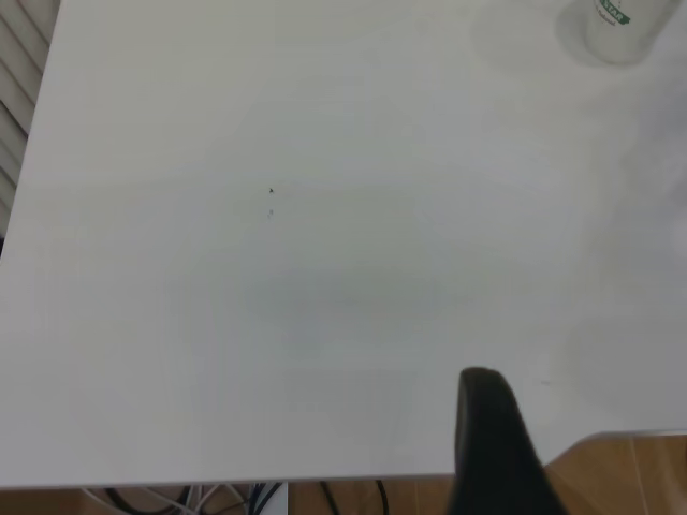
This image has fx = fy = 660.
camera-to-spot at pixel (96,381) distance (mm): 500
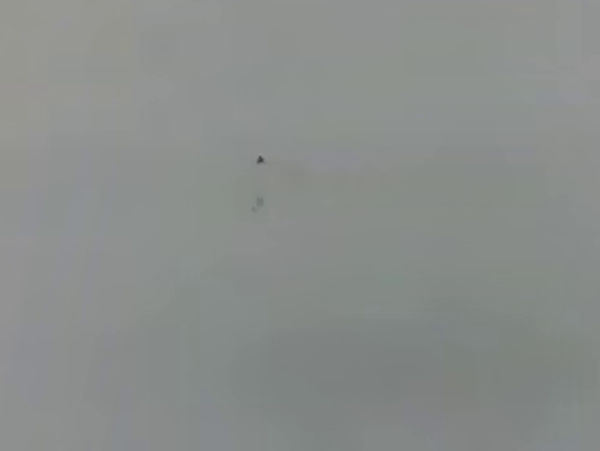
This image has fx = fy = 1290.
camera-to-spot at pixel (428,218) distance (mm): 547
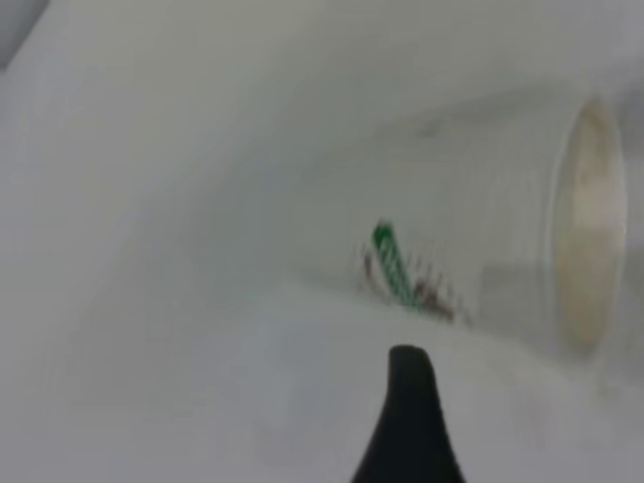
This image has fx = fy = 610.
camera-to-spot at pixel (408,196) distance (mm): 313
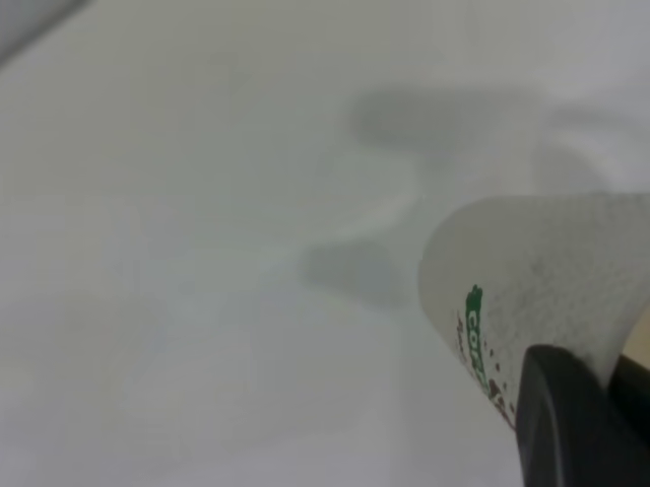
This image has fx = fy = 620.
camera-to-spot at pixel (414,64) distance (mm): 343
